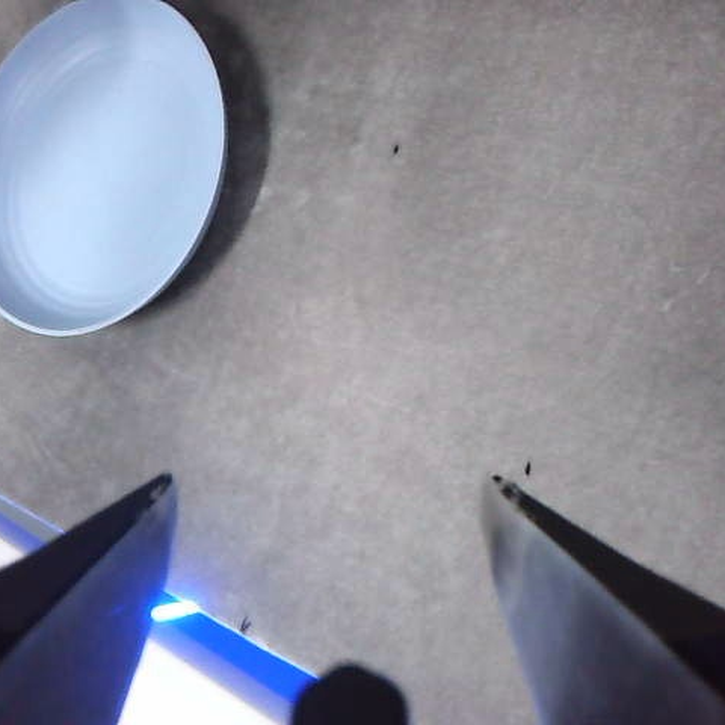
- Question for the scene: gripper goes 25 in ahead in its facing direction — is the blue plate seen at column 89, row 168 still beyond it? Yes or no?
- No.
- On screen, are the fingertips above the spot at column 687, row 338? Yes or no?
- No.
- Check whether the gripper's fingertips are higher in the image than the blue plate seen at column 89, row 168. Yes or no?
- No.
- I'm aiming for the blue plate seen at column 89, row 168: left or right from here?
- Easy: left.
